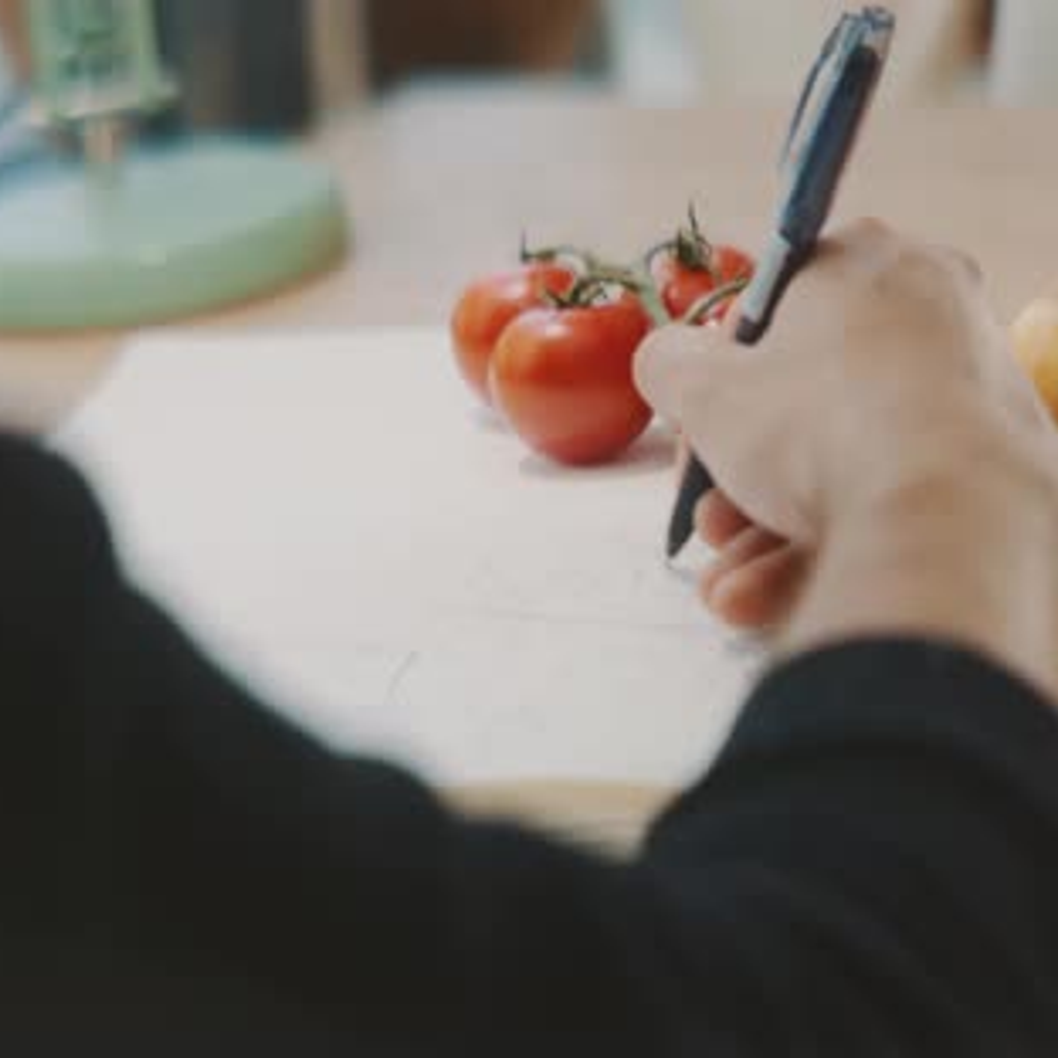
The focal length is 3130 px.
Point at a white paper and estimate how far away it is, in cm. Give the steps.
Pixel: (408, 561)
Edges: (96, 398), (727, 723)
Apparent size = sqrt((727 - 96)^2 + (723 - 398)^2) = 710 px
Physical size: about 23.7 cm
Depth = focal length * physical size / apparent size = 3130 * 23.7 / 710 = 104.5 cm
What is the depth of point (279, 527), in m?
1.08
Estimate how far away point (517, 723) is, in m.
0.93
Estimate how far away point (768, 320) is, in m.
0.95
